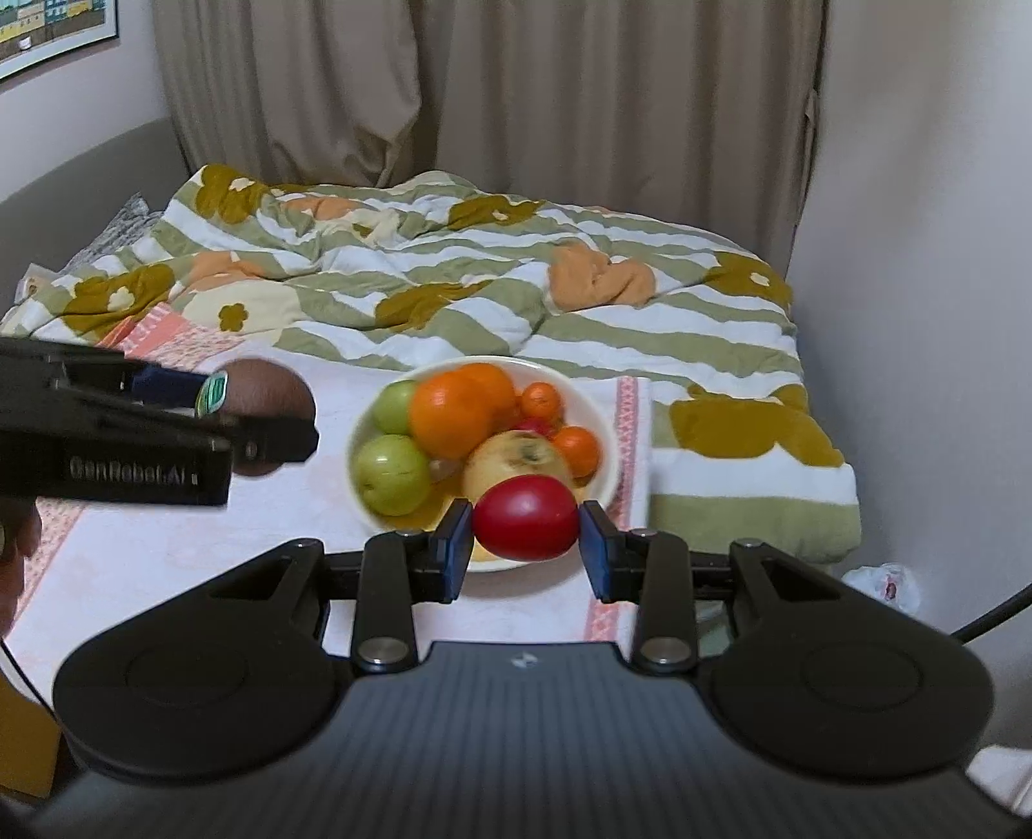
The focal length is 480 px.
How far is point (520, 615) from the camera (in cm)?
27.6
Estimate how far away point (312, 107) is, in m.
1.168
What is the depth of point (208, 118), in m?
1.238
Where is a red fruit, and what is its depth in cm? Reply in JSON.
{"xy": [524, 519], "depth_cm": 13.0}
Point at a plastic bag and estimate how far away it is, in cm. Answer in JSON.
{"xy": [890, 584], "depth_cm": 50.6}
